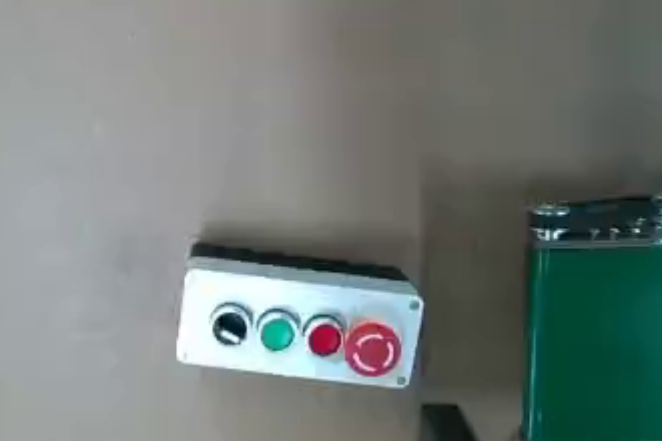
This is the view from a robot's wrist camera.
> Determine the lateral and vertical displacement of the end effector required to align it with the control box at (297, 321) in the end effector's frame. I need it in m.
Go 0.05 meters right and 0.11 meters down.
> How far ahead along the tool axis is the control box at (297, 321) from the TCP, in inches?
The control box at (297, 321): 15 inches.
